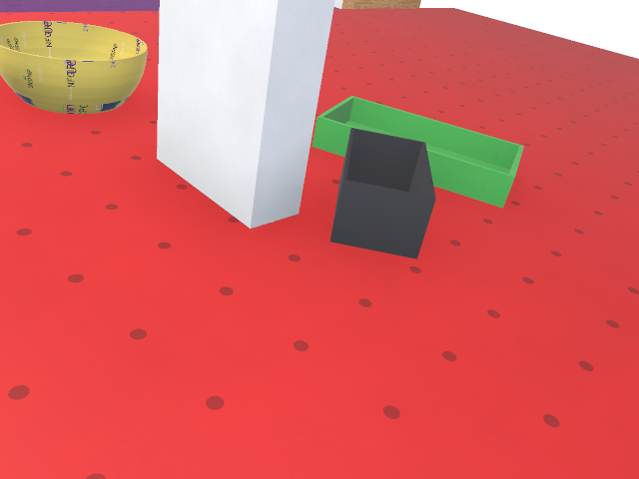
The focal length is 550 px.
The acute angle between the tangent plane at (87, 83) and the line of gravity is 15°.
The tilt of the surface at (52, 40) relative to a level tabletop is 77°.
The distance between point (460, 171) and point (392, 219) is 3.4 inches.
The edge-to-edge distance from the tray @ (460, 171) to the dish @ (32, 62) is 4.1 inches.
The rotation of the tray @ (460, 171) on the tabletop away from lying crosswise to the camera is 23°.
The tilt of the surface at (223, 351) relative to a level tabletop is 0°.
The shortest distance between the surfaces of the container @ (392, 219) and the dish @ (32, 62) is 5.0 inches.
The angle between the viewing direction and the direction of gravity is 59°.
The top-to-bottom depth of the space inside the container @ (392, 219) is 1.1 inches.
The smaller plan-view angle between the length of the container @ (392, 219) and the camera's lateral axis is 84°.
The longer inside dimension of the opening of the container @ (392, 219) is 2.4 inches.
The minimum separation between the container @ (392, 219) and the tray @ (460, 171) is 0.8 inches.
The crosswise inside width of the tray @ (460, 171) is 2.1 inches.
